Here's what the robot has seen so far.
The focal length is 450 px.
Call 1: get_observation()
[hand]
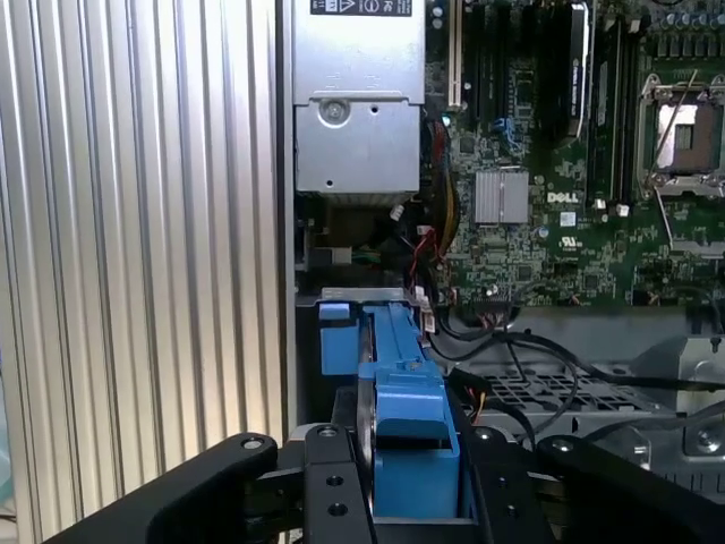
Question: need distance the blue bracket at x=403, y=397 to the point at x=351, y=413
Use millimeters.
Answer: roughly 27 mm

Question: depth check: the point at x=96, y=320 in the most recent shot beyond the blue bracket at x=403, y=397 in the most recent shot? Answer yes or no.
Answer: yes

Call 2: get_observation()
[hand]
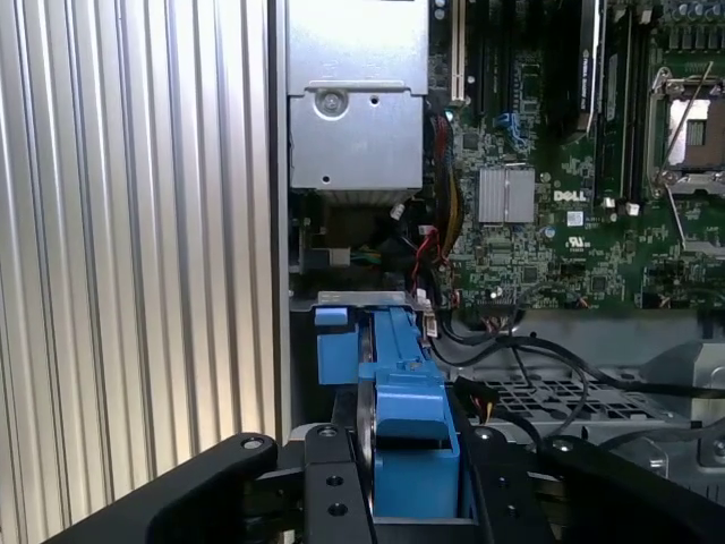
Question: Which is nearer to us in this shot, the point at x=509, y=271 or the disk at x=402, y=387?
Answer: It's the disk at x=402, y=387.

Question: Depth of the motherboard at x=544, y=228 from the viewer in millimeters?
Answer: About 363 mm from the camera.

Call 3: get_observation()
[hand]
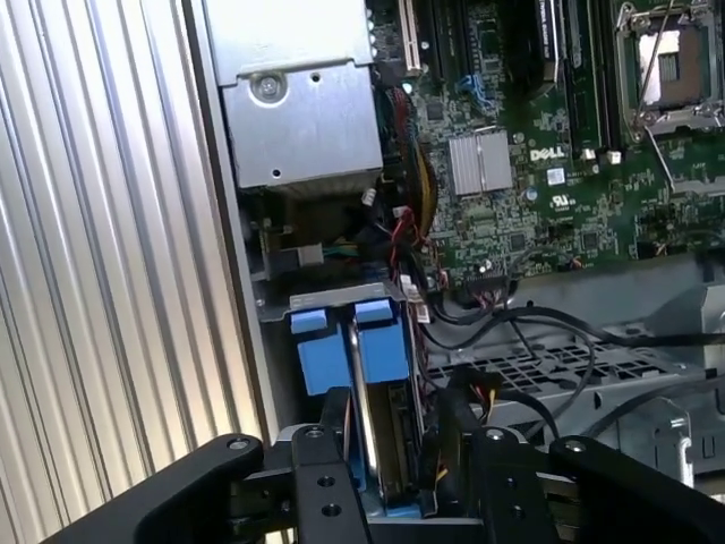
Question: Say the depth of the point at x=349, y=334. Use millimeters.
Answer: The point at x=349, y=334 sits about 218 mm away.

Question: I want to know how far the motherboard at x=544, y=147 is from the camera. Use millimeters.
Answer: That's 342 mm.

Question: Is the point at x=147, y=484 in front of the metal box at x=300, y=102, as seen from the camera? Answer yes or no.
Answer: yes

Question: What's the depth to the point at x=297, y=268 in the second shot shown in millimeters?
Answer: The point at x=297, y=268 in the second shot shown sits about 238 mm away.

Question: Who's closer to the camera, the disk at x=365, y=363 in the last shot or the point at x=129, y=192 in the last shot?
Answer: Pretty sure it's the disk at x=365, y=363 in the last shot.

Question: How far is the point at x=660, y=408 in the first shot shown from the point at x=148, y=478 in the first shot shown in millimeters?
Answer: The distance is about 442 mm.

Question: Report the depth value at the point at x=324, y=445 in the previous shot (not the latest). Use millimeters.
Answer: Its depth is about 107 mm.

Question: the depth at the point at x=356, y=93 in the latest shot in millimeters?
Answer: Approximately 190 mm.

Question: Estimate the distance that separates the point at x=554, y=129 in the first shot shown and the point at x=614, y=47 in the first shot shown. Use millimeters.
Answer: Estimated: 99 mm.

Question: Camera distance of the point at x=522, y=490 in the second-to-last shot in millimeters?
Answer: Roughly 89 mm.

